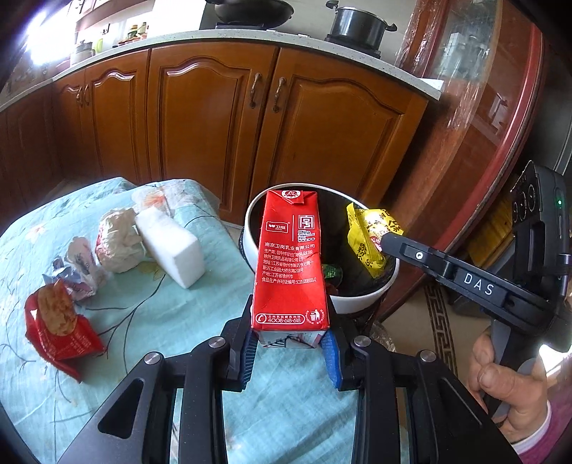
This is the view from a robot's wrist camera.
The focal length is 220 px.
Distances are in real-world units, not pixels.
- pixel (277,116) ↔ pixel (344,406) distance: 67.9 centimetres.
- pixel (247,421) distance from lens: 13.8 centimetres.
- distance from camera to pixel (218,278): 22.3 centimetres.
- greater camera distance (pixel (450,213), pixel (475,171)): Pixel (450,213).
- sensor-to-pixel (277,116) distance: 59.7 centimetres.
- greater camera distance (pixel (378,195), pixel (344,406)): Pixel (378,195).
